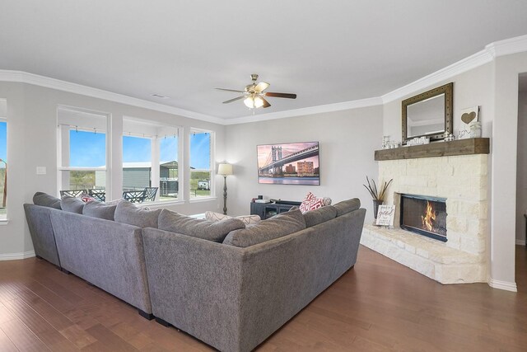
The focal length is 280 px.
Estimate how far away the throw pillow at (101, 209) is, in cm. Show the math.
Opposite edges: (82, 208), (114, 212)
Actual span ≈ 32.7 cm
Span in the image = √((114 − 82)² + (212 − 208)²) = 32 px
Distance from the camera = focal length × actual span / span in the image = 280 × 32.7 / 32 = 286.1 cm
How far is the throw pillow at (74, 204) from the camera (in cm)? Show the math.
Opposite edges: (60, 201), (84, 205)
Actual span ≈ 28.4 cm
Span in the image = √((84 − 60)² + (205 − 201)²) = 24 px
Distance from the camera = focal length × actual span / span in the image = 280 × 28.4 / 24 = 331.3 cm
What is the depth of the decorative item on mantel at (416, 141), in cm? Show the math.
Opposite edges: (406, 142), (429, 139)
Actual span ≈ 34.7 cm
Span in the image = √((429 − 406)² + (142 − 139)²) = 23 px
Distance from the camera = focal length × actual span / span in the image = 280 × 34.7 / 23 = 422.4 cm
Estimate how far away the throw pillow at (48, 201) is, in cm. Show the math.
Opposite edges: (32, 197), (60, 202)
Actual span ≈ 38.6 cm
Span in the image = √((60 − 32)² + (202 − 197)²) = 28 px
Distance from the camera = focal length × actual span / span in the image = 280 × 38.6 / 28 = 386.0 cm
